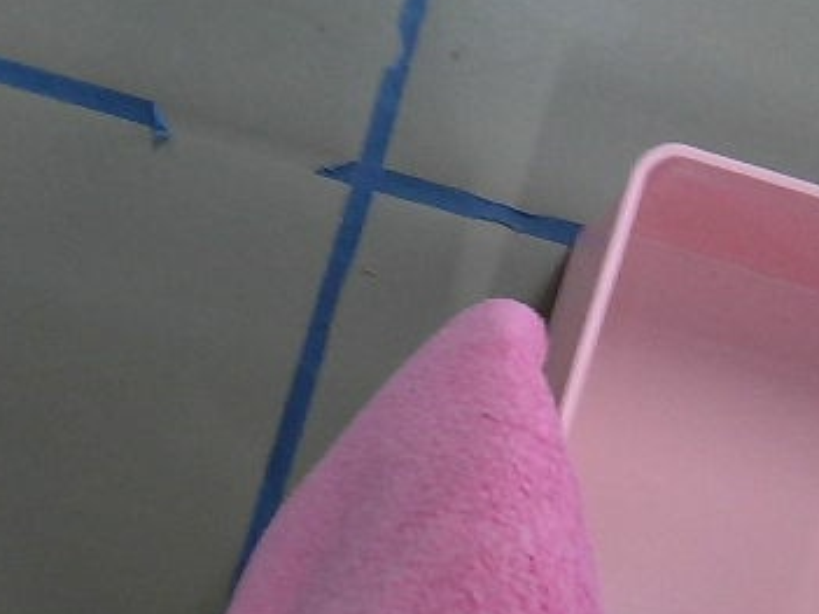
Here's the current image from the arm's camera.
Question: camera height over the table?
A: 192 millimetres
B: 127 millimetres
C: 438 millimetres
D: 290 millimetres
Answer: C

